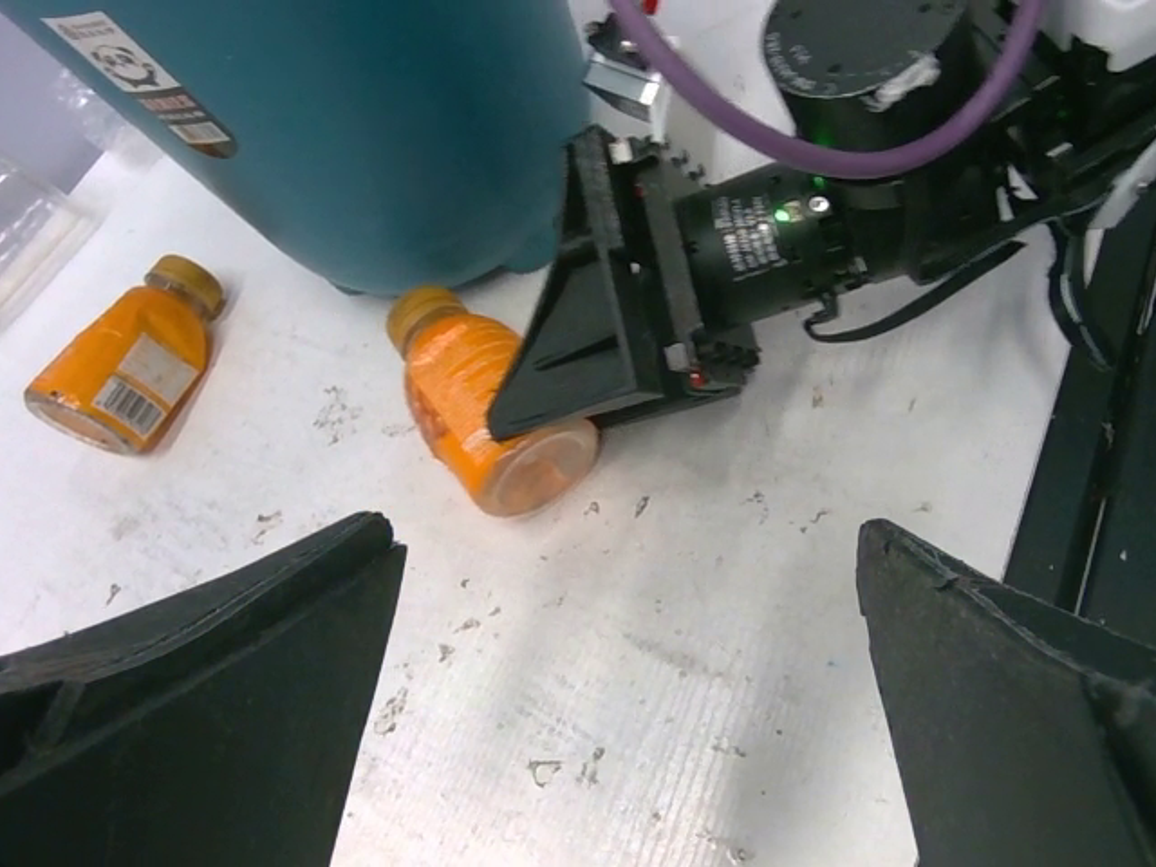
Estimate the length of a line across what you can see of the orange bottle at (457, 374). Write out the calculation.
Real size ~ 12.3 cm
Edge pixels: (396, 302), (560, 494)
Apparent size = sqrt((560 - 396)**2 + (494 - 302)**2) = 253 px
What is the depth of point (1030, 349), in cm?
35.3
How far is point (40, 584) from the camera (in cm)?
43.8
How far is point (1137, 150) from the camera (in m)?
0.24
